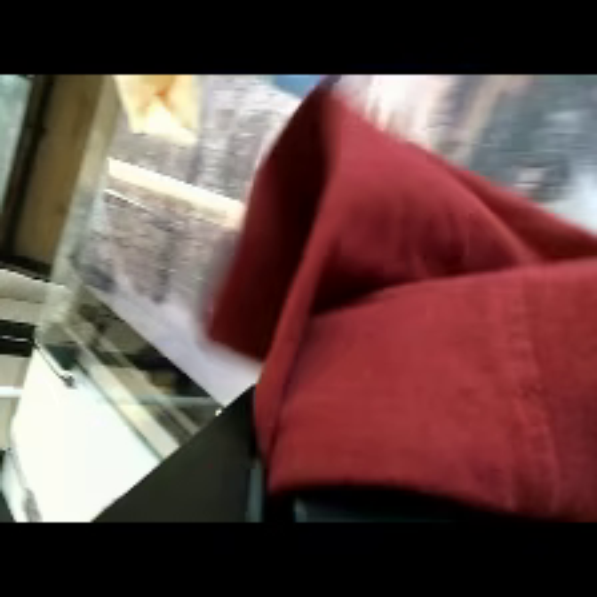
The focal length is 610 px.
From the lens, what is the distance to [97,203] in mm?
882

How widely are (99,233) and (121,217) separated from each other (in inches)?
2.46

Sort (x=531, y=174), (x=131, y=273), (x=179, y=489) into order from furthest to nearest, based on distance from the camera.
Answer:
(x=131, y=273) → (x=531, y=174) → (x=179, y=489)

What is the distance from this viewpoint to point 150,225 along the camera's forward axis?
75.7cm

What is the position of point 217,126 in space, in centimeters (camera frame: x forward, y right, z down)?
(66.7, -4.7, -22.3)

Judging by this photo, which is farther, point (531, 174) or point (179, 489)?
point (531, 174)

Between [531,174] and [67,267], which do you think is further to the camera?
[67,267]

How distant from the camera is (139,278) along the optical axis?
2.503 feet

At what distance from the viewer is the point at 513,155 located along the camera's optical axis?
39.1 centimetres

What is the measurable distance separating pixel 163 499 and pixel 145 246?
0.68 meters

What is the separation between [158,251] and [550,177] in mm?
470

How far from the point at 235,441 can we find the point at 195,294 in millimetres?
545

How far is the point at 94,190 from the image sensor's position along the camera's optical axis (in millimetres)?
894

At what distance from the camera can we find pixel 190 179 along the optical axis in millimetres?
697

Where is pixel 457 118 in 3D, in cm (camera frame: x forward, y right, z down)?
(42.9, 13.8, -14.9)

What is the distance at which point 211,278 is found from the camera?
644 millimetres

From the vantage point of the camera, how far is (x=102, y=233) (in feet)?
2.82

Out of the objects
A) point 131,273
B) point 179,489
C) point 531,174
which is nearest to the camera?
point 179,489

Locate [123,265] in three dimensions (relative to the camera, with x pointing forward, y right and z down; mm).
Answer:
(798, -177, -87)

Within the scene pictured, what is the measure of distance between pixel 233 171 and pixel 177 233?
0.365 ft

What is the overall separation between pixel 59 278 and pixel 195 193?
36.5 centimetres

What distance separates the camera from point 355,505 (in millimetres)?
102

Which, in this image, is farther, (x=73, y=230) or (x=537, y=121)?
(x=73, y=230)
